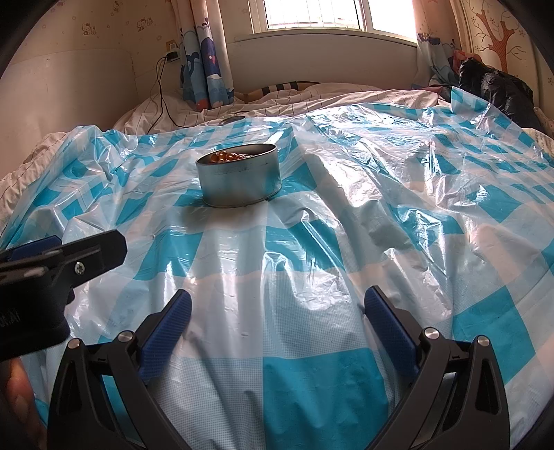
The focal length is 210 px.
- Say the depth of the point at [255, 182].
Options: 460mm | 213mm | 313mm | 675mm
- 213mm
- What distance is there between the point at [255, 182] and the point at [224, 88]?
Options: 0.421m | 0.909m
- 0.909m
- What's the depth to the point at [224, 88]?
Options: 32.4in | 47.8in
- 32.4in
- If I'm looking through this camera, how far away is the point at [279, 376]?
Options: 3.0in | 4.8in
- 3.0in
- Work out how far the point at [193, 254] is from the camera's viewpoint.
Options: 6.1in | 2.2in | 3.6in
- 6.1in
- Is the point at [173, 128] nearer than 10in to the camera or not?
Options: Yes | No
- No
